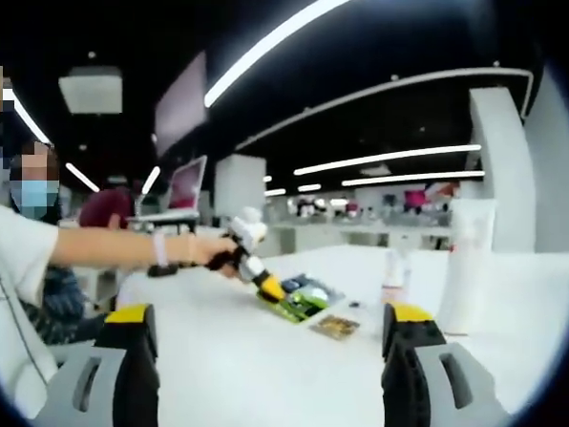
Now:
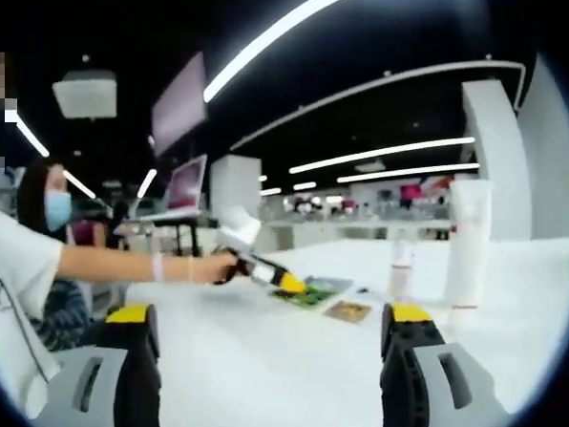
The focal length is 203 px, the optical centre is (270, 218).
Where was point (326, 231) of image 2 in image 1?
[328, 234]
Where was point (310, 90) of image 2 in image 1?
[317, 92]
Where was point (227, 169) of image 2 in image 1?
[232, 168]
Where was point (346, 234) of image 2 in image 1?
[348, 239]
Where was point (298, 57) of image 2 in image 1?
[305, 59]
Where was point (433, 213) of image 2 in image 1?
[437, 220]
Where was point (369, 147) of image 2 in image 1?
[375, 151]
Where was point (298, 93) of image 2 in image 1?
[304, 95]
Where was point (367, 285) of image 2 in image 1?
[358, 299]
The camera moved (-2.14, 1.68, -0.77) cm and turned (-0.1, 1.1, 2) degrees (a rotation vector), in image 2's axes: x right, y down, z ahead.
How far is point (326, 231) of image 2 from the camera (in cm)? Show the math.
In image 1: (328, 234)
Lens distortion: small
Without the rotation = (328, 234) rotated by (0.1, -1.1, -2) degrees = (324, 232)
Parallax in x = 324 - 326 = -2 px, too small to triangulate
Depth: about 289.4 cm
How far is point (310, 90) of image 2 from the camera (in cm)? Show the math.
In image 1: (317, 92)
Lens distortion: too large to triangulate
Depth: about 263.9 cm
